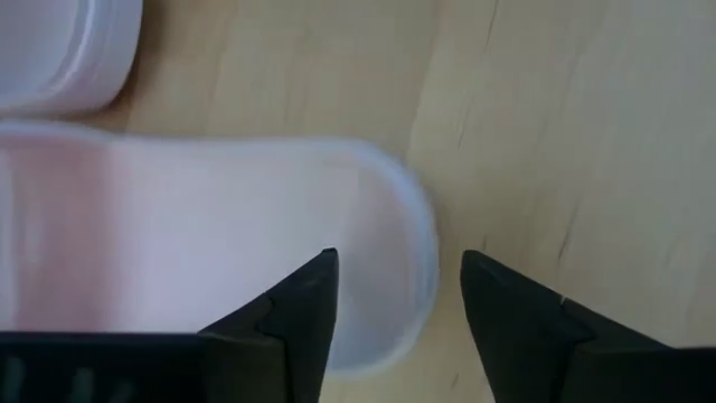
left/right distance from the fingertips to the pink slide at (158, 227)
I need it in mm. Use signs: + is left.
98

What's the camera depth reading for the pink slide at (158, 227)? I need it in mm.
156

